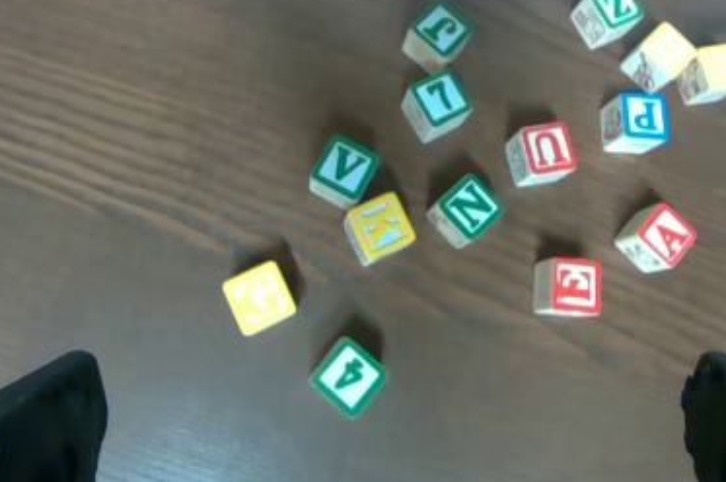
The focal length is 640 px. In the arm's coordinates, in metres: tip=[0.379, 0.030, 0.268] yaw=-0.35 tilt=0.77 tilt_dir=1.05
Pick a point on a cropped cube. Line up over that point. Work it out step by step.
Cropped cube: at (664, 55)
Going straight down, the gripper lands at: (305, 368)
Error right in the picture ~ 0.219 m
Error up in the picture ~ 0.195 m
Picture right, in the arm's axes = (cos(yaw), sin(yaw)) = (cos(-0.35), sin(-0.35)) = (0.939, -0.343)
Picture up, in the arm's axes = (-sin(yaw), cos(yaw)) = (0.343, 0.939)
Move = error right * picture right + error up * picture up = 0.219 * (0.939, -0.343) + 0.195 * (0.343, 0.939) = (0.273, 0.108) m
Target = tip + move = (0.379, 0.030) + (0.273, 0.108) = (0.652, 0.138) m
Length of the move = sqrt(0.273**2 + 0.108**2) = 0.294 m
Lined up already (within 0.02 m)? 0.294 >= 0.02, so no
